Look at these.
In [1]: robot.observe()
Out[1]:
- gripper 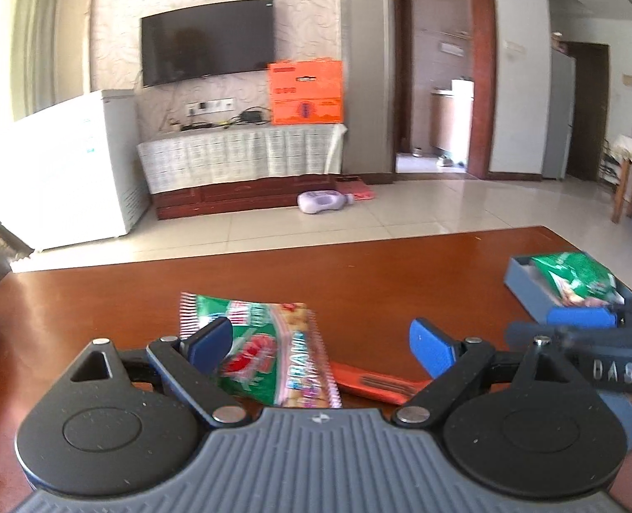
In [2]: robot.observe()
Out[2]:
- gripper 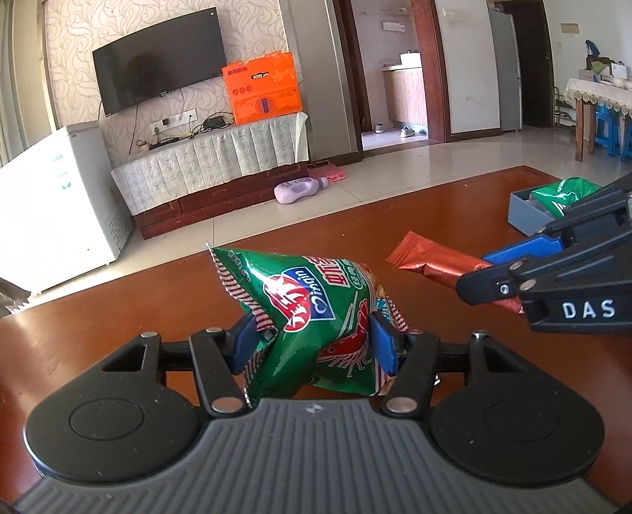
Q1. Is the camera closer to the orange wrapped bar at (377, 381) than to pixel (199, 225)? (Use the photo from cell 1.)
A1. yes

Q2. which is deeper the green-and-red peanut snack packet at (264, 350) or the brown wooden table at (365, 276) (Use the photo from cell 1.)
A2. the brown wooden table

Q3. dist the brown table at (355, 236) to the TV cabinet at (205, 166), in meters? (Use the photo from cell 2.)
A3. 1.48 m

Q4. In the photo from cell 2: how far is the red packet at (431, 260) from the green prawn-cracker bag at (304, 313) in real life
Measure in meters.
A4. 0.09 m

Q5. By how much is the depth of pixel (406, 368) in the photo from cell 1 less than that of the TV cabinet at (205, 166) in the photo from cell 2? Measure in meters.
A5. 1.31 m

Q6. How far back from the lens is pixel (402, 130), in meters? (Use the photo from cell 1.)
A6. 3.39 m

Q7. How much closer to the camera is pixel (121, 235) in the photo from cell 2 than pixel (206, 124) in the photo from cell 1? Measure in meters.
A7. 0.32 m

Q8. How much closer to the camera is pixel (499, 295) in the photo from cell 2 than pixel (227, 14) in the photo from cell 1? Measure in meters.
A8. 1.38 m

